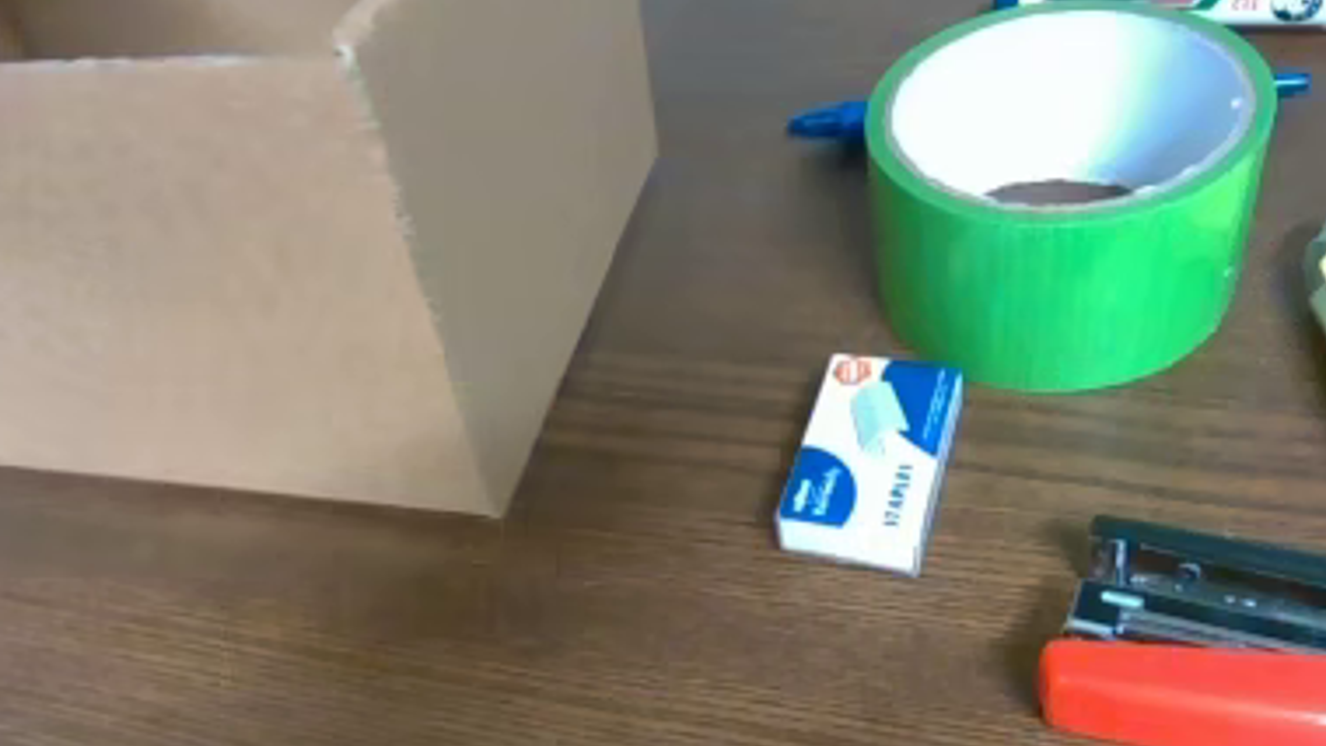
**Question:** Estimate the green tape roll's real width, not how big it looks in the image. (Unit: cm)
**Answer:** 8.3 cm

